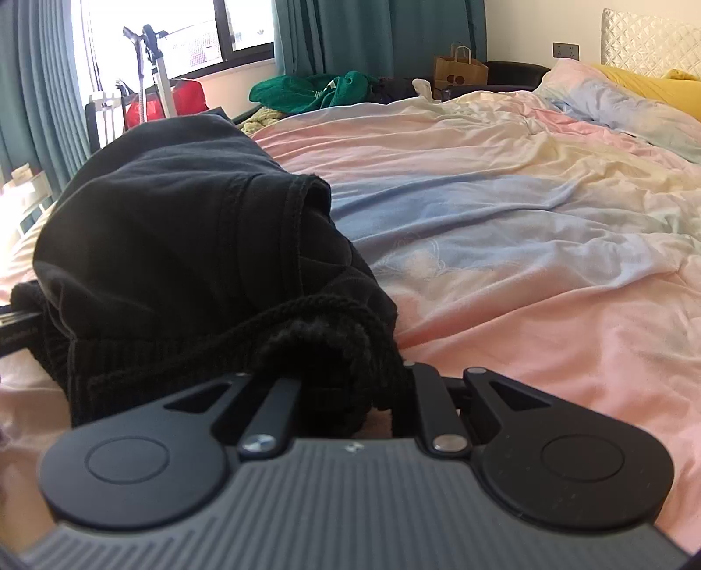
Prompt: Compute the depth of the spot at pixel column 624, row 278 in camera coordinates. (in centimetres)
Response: roughly 20.5 cm

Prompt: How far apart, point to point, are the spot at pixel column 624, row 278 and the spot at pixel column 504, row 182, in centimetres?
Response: roughly 20.4 cm

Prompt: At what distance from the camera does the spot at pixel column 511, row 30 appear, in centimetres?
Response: roughly 139.0 cm

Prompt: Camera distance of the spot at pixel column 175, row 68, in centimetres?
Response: roughly 144.3 cm

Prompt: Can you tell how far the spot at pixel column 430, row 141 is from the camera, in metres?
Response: roughly 0.523 m

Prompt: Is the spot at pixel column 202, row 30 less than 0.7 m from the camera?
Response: no

